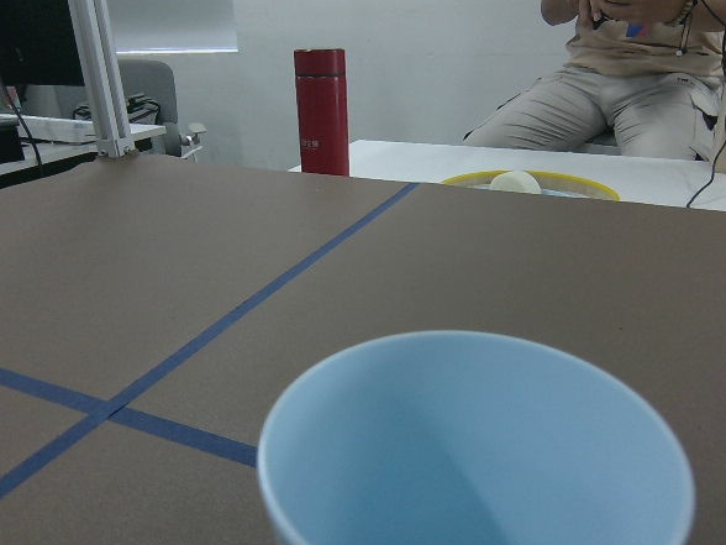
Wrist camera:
Pixel (648, 449) vs pixel (704, 401), which is nearer the lens? Reply in plain English.
Answer:
That would be pixel (648, 449).
Give the depth of the red bottle near (320, 109) relative to the camera. (Unit: centimetres) Reply in plain English.
Answer:
71.3 centimeters.
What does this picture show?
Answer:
It shows a workspace with a brown tabletop, a pale blue open container up close, and a white table with a person seated behind it.
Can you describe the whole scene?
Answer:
A light blue cup-like object sits close to the camera in front of a brown surface marked with crossing lines of blue tape. Beyond it, a red bottle and a round yellow-rimmed container are near a white table. A seated person in light pants is partly visible in the background, and there is an office chair on the left.
What distance is there between the red bottle near (320, 109) and pixel (714, 146), in centimetres? Reply in plain English.
Answer:
I get 74.6 centimeters.
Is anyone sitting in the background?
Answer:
Yes, one person is.
Pixel (704, 365) and pixel (624, 224): how much farther off is the second one, in centimetres? Reply in plain English.
Answer:
Pixel (624, 224) is farther by 18.2 centimeters.
